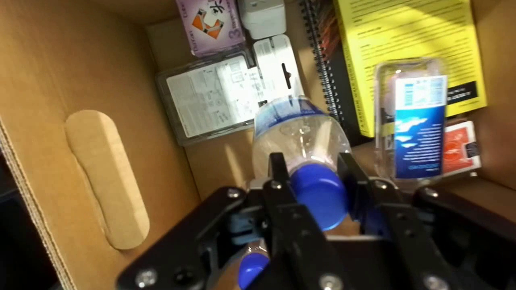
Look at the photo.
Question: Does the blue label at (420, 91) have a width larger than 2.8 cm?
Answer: Yes

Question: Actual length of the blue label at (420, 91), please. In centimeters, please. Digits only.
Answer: 10.3

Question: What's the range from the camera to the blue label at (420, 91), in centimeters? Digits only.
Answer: 28.6

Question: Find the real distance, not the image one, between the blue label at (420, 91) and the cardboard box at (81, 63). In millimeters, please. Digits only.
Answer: 299

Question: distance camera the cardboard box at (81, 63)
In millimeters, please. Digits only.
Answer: 230

